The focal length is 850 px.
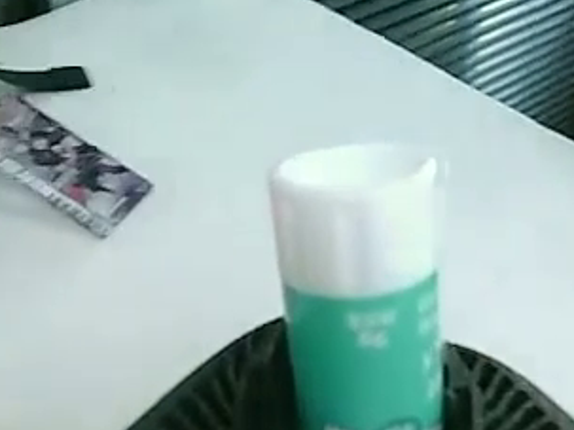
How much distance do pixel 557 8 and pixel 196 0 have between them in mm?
596

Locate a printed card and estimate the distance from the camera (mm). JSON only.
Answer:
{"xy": [52, 161], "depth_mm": 503}

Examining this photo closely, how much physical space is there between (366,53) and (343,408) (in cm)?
53.3

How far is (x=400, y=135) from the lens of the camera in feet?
1.808

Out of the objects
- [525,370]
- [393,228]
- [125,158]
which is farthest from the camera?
[125,158]

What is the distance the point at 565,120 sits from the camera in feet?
3.975

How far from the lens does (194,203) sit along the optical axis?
1.661ft

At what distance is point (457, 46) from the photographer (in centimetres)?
103.1

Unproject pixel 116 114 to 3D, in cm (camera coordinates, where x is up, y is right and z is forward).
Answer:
(6.6, -11.0, 57.9)

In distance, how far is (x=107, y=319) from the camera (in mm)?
440

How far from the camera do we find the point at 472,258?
1.517 ft

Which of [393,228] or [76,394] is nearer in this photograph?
[393,228]

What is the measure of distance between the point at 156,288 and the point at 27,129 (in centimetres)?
12.9

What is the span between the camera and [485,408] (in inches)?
4.54

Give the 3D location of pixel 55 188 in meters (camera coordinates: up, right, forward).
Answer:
(0.015, -0.126, 0.493)

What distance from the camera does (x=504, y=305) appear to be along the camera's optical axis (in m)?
0.433

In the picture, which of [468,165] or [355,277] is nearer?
[355,277]
